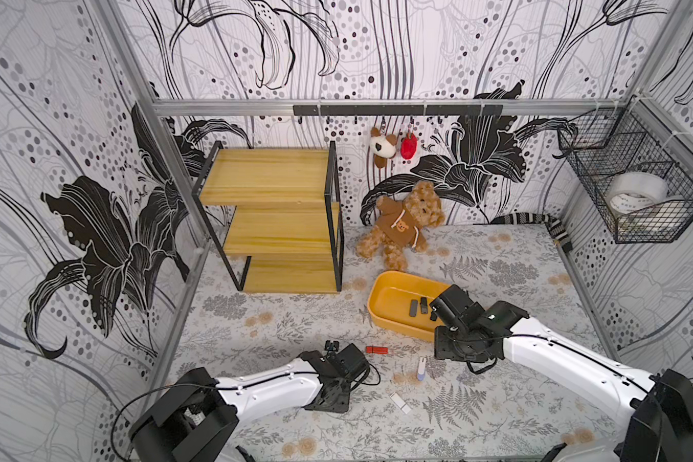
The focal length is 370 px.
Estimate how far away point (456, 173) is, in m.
1.124
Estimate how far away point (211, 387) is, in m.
0.479
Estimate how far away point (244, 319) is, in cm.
102.8
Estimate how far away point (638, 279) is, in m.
0.937
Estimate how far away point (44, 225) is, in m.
0.643
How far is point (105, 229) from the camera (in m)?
0.796
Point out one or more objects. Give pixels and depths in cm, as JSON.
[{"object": "black wire basket", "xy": [646, 179], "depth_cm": 72.6}, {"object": "striped black white plush tail", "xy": [552, 223], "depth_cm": 123.4}, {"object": "black hook rail", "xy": [297, 109], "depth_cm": 92.0}, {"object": "hanging plush dog toy", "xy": [384, 147], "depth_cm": 96.3}, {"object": "wooden shelf black frame", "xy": [273, 215], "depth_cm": 103.9}, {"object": "white tape roll", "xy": [626, 193], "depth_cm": 79.4}]
